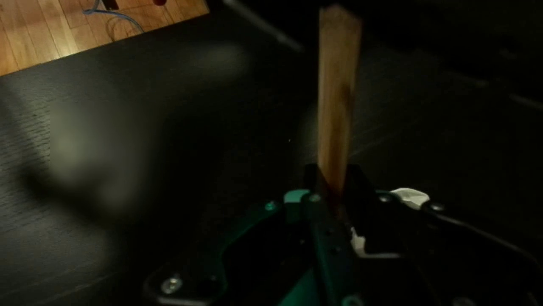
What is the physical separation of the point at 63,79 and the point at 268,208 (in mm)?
287

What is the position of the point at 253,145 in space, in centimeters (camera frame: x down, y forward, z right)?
(-0.9, 31.1, -2.0)

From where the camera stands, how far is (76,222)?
26.6cm

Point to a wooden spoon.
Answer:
(338, 93)

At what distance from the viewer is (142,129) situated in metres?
0.30

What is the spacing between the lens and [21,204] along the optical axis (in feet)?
0.86

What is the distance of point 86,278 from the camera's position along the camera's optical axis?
0.836 ft

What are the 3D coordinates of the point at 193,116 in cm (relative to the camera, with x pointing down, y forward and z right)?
(-3.7, 31.0, -8.0)

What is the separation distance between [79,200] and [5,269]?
71 mm

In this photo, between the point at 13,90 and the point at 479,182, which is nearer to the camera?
the point at 13,90

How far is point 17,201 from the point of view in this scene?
263 mm

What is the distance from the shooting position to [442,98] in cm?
36.6

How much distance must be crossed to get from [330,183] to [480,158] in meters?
0.28

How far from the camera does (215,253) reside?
9.5 centimetres

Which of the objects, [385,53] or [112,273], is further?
[385,53]

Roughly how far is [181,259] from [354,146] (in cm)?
26.7

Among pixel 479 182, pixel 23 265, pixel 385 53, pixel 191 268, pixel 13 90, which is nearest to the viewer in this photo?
pixel 191 268

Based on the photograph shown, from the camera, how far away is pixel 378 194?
134 millimetres
